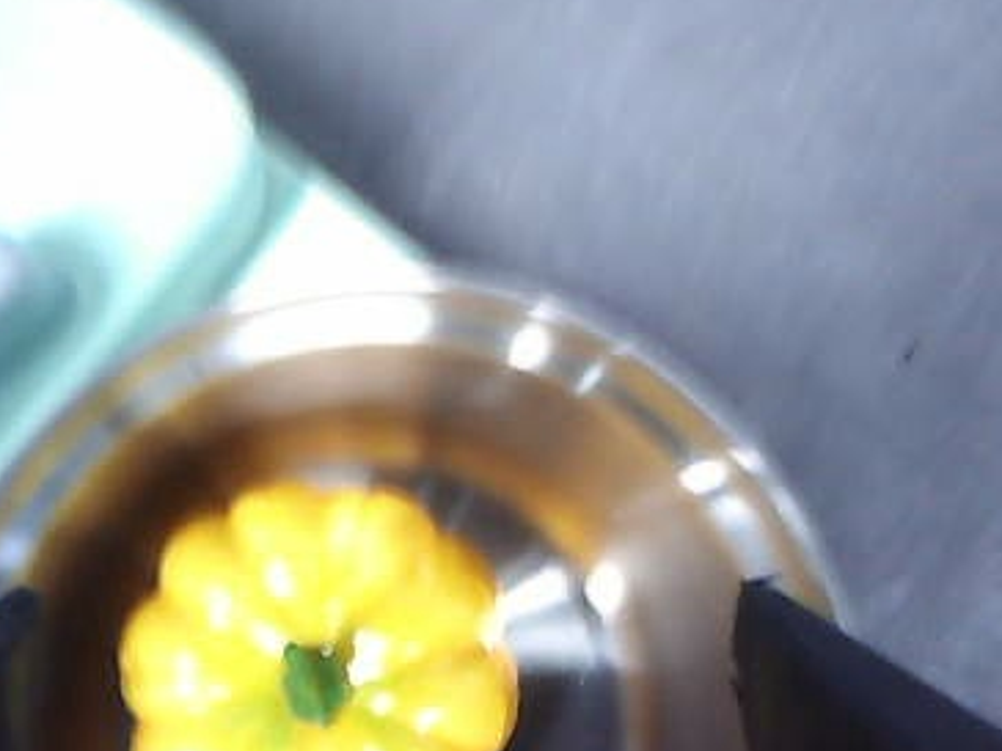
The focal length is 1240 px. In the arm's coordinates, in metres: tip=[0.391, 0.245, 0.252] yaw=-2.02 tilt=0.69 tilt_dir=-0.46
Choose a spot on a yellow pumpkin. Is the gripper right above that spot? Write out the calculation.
Yellow pumpkin: at (315, 689)
Going straight down, the gripper lands at: (377, 680)
Gap right in the image ≈ -0.013 m
Gap up in the image ≈ -0.002 m
Image right, in the arm's axes = (cos(yaw), sin(yaw)) = (cos(-2.02), sin(-2.02)) = (-0.434, -0.901)
Image up, in the arm's axes = (-sin(yaw), cos(yaw)) = (0.901, -0.434)
Move = gap right * image right + gap up * image up = -0.013 * (-0.434, -0.901) + (-0.002) * (0.901, -0.434) = (0.004, 0.013) m
New position = tip + move = (0.391, 0.245) + (0.004, 0.013) = (0.395, 0.258) m
Length of the move = sqrt(0.004^2 + 0.013^2) = 0.014 m
Lined up (within 0.02 m)? 0.014 < 0.02, so yes
